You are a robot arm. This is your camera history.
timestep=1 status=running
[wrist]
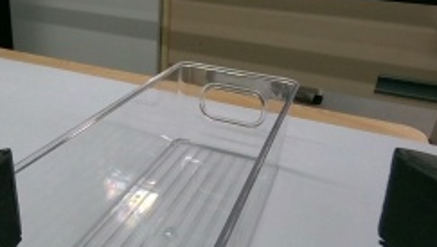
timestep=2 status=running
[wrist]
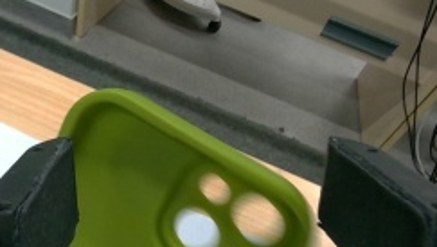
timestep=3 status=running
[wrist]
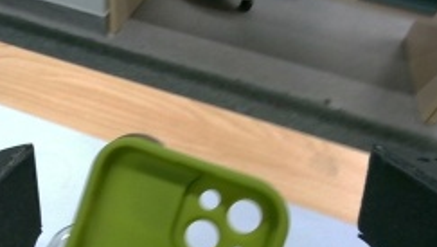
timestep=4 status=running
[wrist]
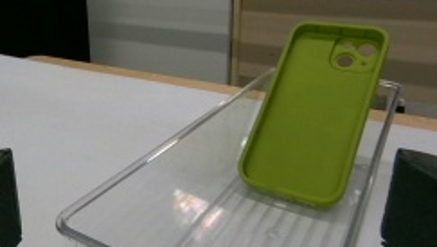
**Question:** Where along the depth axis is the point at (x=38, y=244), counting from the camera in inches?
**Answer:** It's roughly 9in from the lens.

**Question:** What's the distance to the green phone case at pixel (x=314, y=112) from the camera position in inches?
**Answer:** The camera is 12in from the green phone case at pixel (x=314, y=112).

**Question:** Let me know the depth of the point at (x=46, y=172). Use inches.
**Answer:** The point at (x=46, y=172) sits about 12in away.

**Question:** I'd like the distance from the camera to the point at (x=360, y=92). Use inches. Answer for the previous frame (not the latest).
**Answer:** Around 59in.

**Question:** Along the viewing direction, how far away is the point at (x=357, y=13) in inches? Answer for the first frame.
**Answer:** Depth: 53in.

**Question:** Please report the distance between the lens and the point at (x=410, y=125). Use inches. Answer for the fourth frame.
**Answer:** It's roughly 19in from the lens.

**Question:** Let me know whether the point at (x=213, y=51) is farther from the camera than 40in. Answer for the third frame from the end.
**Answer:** yep

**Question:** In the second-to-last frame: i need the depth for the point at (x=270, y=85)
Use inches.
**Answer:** 57in from the camera.

